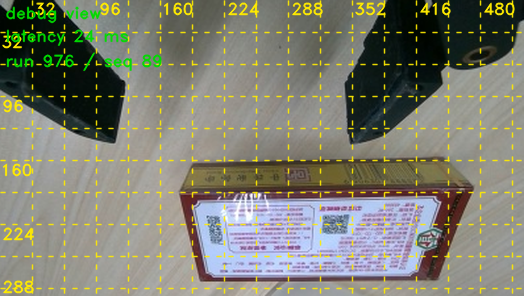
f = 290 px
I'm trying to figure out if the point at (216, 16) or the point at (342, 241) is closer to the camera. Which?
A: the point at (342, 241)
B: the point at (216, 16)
B
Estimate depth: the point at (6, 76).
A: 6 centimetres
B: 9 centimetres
A
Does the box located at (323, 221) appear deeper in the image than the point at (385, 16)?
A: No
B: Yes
B
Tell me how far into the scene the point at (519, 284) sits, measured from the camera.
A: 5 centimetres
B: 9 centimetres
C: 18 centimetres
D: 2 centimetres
C
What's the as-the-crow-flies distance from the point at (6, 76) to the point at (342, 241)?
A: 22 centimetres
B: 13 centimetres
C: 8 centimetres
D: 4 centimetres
B
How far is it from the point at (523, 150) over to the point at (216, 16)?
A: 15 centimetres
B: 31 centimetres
A
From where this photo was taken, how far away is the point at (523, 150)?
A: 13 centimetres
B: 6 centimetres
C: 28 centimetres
A
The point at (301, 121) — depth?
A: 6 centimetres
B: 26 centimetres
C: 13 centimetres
C
